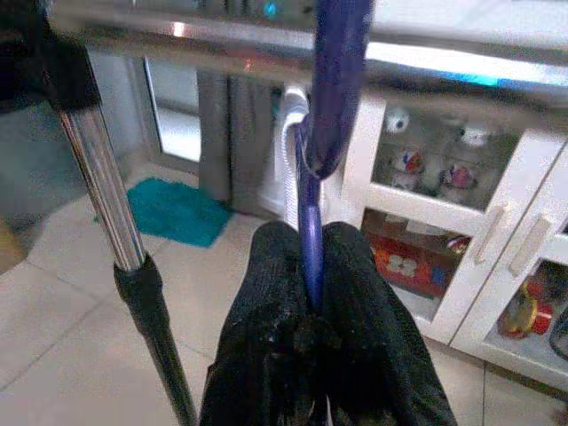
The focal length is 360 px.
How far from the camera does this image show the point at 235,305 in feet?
0.22

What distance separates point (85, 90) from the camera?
0.19 m

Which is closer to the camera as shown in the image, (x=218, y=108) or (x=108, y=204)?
(x=108, y=204)

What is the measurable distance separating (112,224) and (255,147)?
84.9cm

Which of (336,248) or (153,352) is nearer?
(336,248)

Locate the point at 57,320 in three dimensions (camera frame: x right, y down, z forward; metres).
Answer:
(-0.608, 0.299, 0.953)

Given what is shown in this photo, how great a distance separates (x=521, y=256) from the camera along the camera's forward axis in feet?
2.12

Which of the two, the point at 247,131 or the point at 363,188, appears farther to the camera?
the point at 247,131

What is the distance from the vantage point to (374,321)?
61 millimetres

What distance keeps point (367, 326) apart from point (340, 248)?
20 millimetres

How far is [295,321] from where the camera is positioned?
0.06 m

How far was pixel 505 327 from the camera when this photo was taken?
2.844 ft

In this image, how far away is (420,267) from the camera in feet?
2.74

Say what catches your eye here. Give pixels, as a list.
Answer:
- blue hanger (324,106)

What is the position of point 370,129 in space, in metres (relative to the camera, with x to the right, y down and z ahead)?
(0.164, -0.152, 0.683)

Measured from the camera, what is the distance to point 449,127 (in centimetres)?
65.2

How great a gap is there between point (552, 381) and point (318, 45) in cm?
114.0

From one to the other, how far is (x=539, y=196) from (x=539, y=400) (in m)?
0.59
